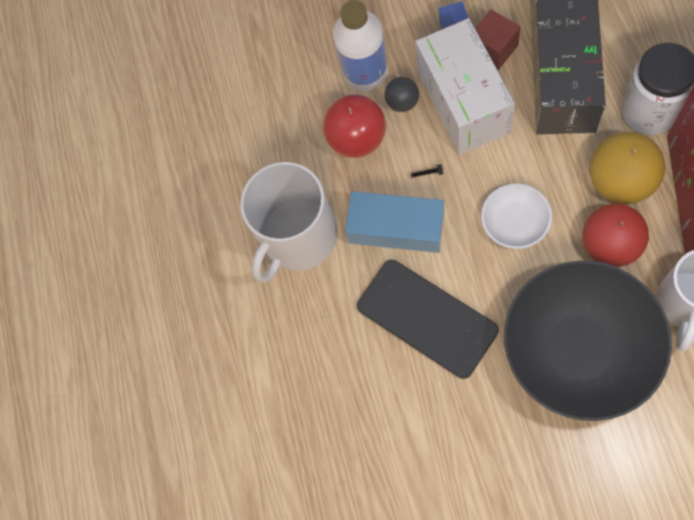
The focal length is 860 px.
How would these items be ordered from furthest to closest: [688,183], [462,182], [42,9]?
[42,9], [462,182], [688,183]

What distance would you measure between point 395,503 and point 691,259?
1.341ft

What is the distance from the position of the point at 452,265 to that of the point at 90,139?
1.615 feet

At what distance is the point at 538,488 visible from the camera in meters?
0.91

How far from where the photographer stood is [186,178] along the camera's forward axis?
1072 mm

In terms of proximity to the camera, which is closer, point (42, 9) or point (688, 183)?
point (688, 183)

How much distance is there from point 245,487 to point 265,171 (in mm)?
350

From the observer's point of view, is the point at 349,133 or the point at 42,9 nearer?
the point at 349,133

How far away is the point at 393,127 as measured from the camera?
1057mm

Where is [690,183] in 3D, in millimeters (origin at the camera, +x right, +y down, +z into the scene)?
(371, -83, 927)

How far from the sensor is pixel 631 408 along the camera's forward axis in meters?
0.87

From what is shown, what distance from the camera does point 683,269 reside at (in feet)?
3.08

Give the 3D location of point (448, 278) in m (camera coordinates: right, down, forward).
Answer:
(0.118, 0.022, 0.991)

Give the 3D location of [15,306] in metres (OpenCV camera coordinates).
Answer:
(-0.405, 0.057, 1.049)

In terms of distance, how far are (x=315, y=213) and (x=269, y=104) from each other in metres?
0.16

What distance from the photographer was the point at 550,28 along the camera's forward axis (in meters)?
0.99

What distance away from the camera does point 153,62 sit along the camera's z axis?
1127 millimetres

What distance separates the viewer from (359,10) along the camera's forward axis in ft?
3.15

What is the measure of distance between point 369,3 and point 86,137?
0.41 metres

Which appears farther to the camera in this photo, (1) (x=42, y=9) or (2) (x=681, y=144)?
(1) (x=42, y=9)

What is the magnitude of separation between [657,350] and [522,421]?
16.1cm

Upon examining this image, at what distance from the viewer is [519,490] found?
91.3 centimetres

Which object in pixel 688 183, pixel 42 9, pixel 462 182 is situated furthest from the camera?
pixel 42 9
